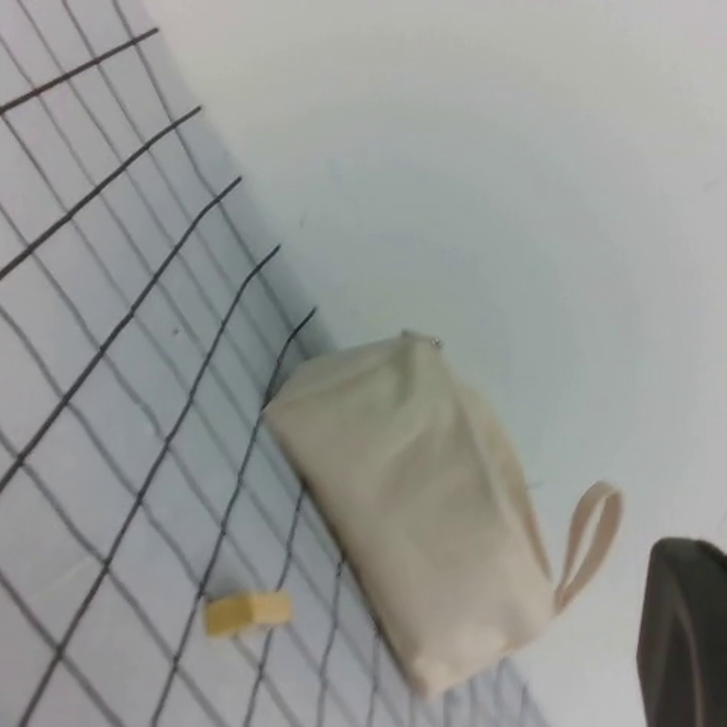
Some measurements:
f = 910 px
Measured in 3D, the distance from the pencil case near (417, 508) to the eraser near (249, 614) is 15 cm.
The eraser has a depth from the camera of 38 cm.
The camera is separated from the pencil case by 50 cm.
